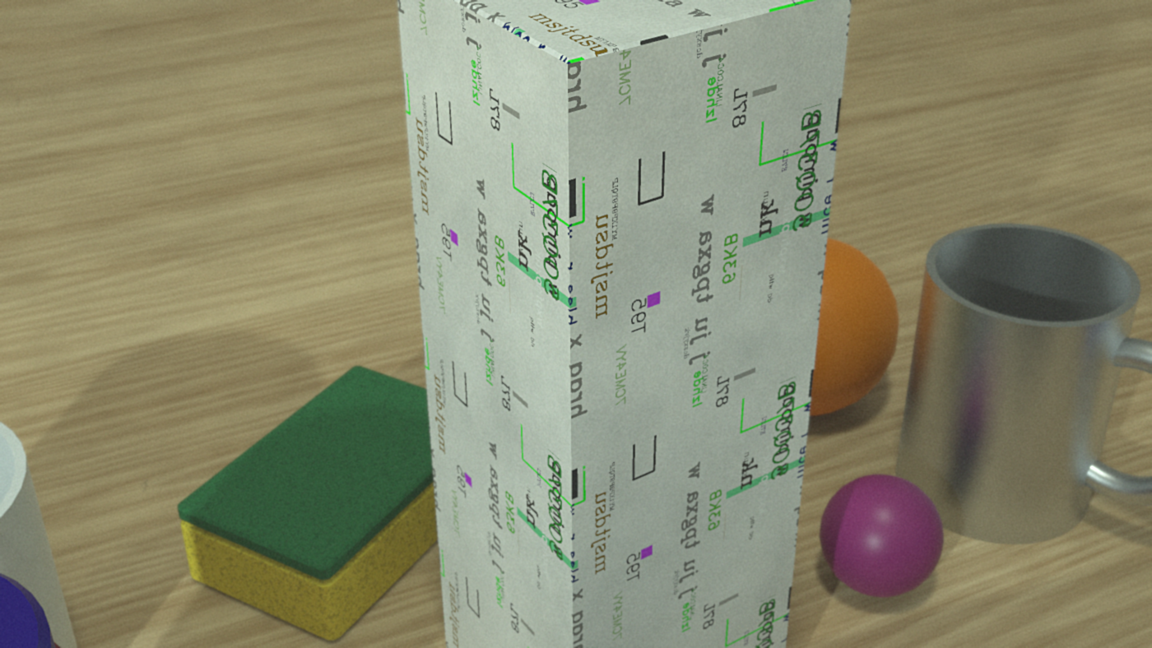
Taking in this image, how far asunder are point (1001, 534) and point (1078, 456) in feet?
0.124

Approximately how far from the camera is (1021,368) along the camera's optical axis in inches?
17.65

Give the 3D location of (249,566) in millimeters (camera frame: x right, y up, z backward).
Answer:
(-104, -77, -449)

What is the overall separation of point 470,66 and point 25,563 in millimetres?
196

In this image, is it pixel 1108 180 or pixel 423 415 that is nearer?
pixel 423 415

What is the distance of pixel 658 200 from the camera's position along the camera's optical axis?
0.303 m

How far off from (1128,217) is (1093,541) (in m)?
0.256

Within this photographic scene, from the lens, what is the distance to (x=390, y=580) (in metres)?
0.466

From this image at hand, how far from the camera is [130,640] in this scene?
0.449 meters

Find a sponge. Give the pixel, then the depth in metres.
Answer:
[321, 506], 0.455 metres

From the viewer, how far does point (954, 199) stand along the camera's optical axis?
70.6cm

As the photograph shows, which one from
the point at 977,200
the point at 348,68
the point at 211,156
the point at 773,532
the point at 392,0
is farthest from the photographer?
the point at 392,0

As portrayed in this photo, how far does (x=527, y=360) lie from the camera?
0.328 meters

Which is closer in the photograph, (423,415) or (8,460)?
(8,460)

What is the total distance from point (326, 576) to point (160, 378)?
179 millimetres

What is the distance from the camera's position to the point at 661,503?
0.351m

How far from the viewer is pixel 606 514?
1.117 ft

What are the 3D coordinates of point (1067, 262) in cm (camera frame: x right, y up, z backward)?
(17.2, 2.1, -49.3)
